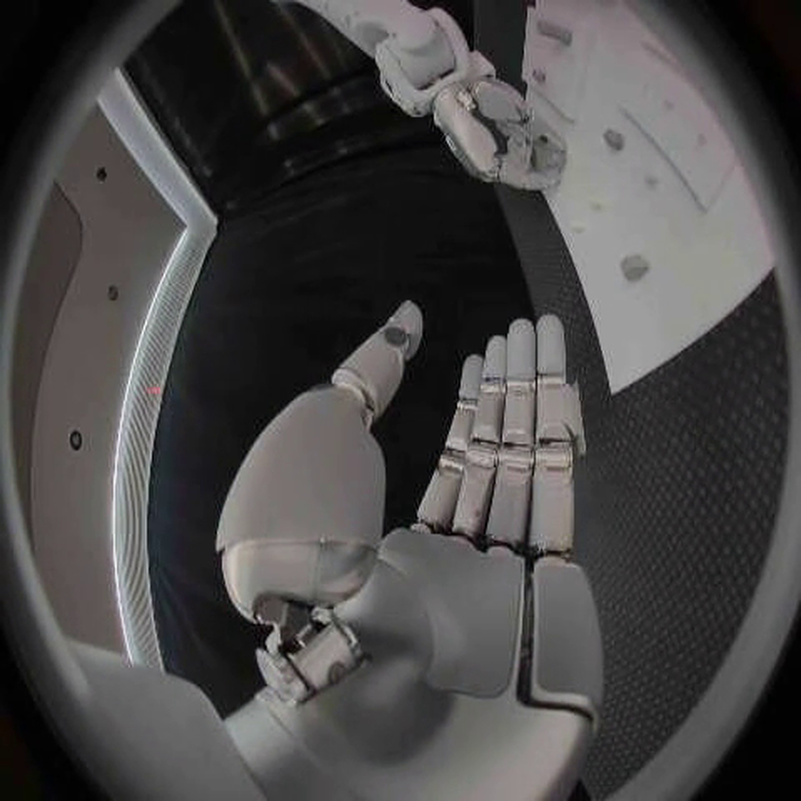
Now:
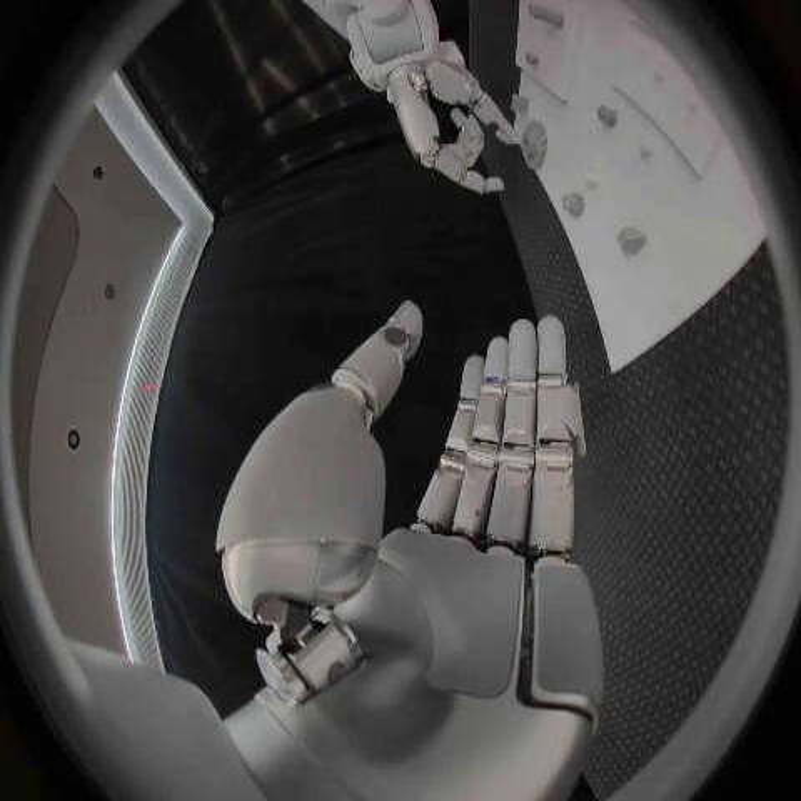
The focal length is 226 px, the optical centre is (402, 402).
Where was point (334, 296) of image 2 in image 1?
[337, 303]
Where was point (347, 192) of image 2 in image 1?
[350, 198]
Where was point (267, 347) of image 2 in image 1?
[270, 353]
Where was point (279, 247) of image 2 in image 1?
[282, 253]
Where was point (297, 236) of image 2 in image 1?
[300, 241]
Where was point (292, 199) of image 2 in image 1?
[295, 204]
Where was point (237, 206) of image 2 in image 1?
[241, 210]
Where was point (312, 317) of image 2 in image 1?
[315, 324]
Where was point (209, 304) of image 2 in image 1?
[212, 308]
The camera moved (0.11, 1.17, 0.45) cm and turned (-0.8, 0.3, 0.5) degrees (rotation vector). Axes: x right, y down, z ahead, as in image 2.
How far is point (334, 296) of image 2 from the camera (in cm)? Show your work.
Match in image 1: (337, 303)
Lens distortion: too large to triangulate
Depth ~ 85.1 cm
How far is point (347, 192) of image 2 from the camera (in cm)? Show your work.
Match in image 1: (350, 198)
Lens distortion: too large to triangulate
Depth ~ 99.4 cm
